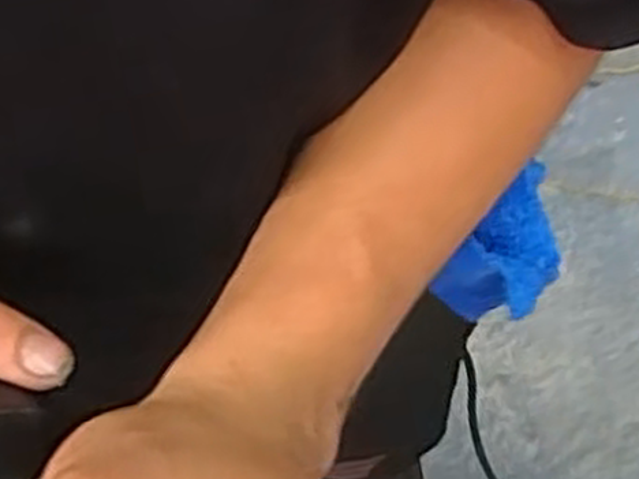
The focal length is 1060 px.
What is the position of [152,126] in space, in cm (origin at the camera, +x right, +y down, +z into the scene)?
(-4.9, -3.3, 31.0)

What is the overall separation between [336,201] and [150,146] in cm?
5.8

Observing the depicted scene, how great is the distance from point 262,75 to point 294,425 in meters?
0.099

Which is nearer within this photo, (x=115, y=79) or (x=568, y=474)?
(x=115, y=79)

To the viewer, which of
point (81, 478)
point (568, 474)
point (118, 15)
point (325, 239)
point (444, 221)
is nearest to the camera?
point (81, 478)

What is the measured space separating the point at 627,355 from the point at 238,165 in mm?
1050

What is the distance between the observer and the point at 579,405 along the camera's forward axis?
125.2 centimetres

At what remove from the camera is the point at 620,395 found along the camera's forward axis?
127.1 centimetres

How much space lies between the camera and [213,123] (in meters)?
0.312

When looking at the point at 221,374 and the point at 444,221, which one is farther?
the point at 444,221

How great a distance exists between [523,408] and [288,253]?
0.999m

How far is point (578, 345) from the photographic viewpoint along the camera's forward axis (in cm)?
127.6

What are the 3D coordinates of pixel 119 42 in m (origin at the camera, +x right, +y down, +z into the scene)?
(-0.053, -0.052, 0.282)

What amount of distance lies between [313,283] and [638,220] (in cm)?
115.2

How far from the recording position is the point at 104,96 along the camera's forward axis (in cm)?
30.0

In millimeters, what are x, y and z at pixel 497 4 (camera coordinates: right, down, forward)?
(58, -77, 341)

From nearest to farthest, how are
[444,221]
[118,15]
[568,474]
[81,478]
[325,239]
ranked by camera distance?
[81,478], [118,15], [325,239], [444,221], [568,474]

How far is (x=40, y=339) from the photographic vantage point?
13.09 inches

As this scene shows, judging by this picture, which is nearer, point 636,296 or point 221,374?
point 221,374

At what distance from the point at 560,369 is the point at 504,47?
961 mm

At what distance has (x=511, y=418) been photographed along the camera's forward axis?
1.250 meters

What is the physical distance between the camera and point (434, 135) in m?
0.334

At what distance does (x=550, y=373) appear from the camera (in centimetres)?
124.6
